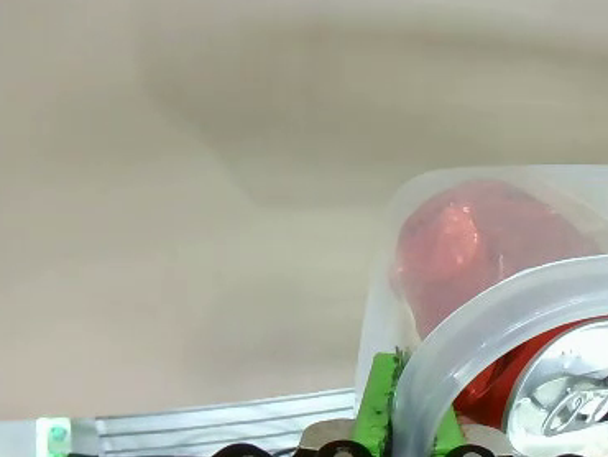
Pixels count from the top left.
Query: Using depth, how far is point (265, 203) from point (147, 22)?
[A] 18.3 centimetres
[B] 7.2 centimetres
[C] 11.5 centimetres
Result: [C]
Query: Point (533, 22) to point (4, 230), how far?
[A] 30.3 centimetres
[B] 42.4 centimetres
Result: [A]
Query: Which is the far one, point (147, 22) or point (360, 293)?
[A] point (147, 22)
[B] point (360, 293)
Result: [B]
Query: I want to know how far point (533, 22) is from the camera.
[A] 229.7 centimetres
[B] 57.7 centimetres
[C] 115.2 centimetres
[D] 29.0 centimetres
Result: [D]
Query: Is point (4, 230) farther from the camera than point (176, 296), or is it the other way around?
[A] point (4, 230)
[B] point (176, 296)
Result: [B]
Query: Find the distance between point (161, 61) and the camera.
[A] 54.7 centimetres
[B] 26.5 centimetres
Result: [B]
